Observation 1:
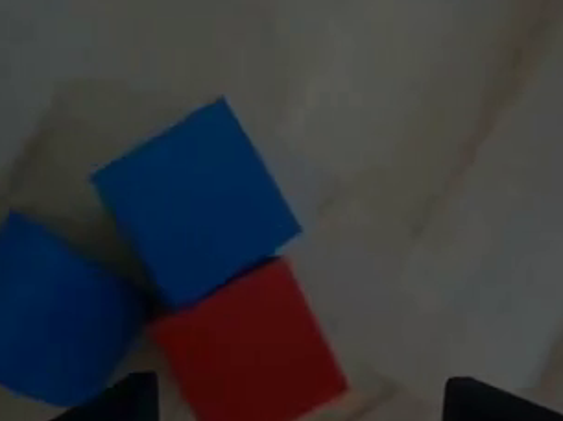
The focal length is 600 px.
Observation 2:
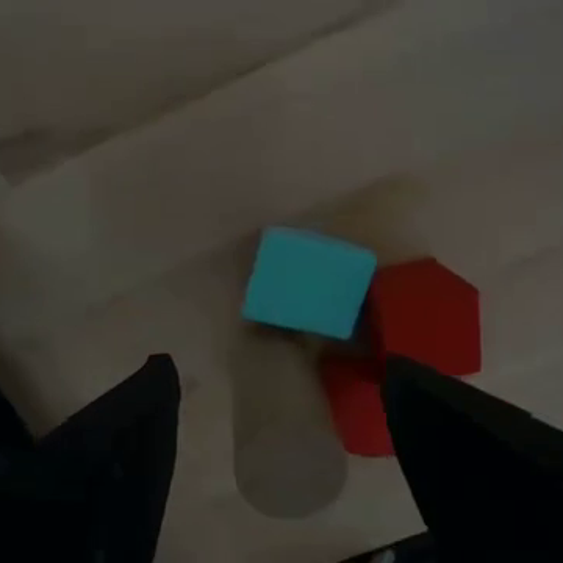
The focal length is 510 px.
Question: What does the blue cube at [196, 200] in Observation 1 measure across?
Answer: ~0.031 m

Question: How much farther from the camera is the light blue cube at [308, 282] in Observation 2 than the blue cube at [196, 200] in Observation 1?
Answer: 0.037 m

